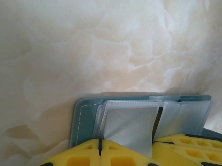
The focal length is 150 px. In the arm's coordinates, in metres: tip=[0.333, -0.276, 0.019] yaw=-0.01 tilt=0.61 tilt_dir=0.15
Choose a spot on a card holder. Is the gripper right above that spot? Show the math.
Card holder: pixel (83, 122)
Going straight down, the gripper lands at: (94, 141)
Gap right in the image ~ -0.009 m
Gap up in the image ~ 0.019 m
Image right, in the arm's axes = (cos(yaw), sin(yaw)) = (cos(-0.01), sin(-0.01)) = (1.000, -0.010)
Image up, in the arm's axes = (-sin(yaw), cos(yaw)) = (0.010, 1.000)
Move = gap right * image right + gap up * image up = -0.009 * (1.000, -0.010) + 0.019 * (0.010, 1.000) = (-0.009, 0.019) m
Target = tip + move = (0.333, -0.276) + (-0.009, 0.019) = (0.324, -0.257) m
Length of the move = sqrt((-0.009)**2 + 0.019**2) = 0.021 m
Lined up (within 0.02 m)? 0.021 >= 0.02, so no
